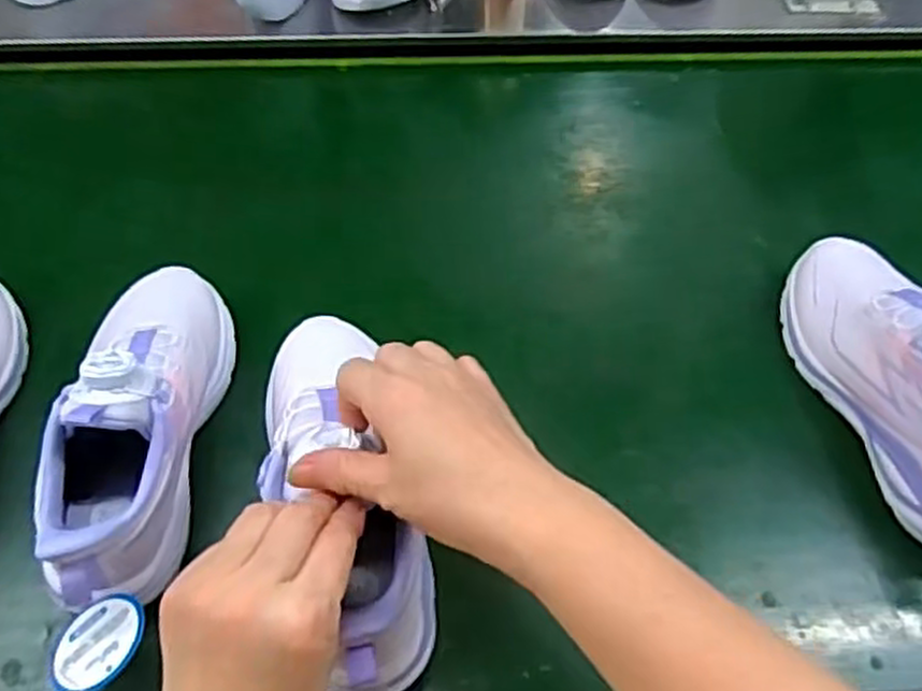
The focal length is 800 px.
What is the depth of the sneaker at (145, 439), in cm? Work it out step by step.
Edges: (174, 265), (80, 610)
True size parallel to the image plane ≈ 20.6 cm
Size in pixels = √((174 - 80)² + (610 - 265)²) = 358 px
Depth = focal length · true size / size in pixels = 800 · 20.6 / 358 = 46.0 cm
